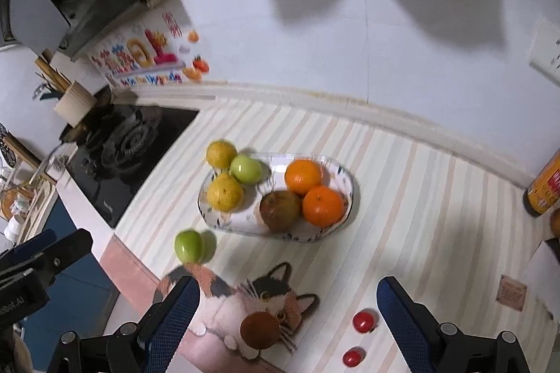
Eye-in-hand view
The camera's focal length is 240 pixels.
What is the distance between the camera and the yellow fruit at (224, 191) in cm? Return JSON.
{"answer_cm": 37.0}
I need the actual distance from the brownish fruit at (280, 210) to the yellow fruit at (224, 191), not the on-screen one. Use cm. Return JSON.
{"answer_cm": 9.9}
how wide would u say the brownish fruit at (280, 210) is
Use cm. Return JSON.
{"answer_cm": 6.3}
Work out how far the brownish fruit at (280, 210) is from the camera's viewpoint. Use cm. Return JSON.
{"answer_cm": 33.8}
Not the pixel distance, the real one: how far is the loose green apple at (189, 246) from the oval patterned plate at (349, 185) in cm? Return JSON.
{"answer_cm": 27.2}
